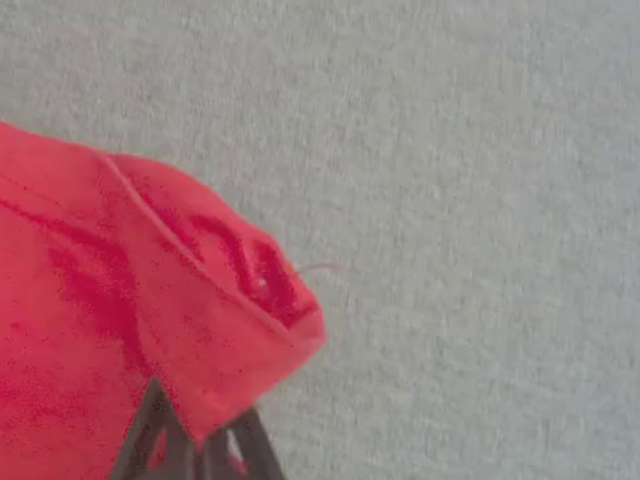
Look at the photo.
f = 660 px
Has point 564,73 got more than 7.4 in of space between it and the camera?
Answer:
Yes
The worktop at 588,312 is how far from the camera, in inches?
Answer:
9.2
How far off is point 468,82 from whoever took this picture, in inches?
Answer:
9.9
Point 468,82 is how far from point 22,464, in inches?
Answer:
7.6
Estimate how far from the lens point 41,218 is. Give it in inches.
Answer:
6.8
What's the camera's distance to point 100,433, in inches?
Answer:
6.4
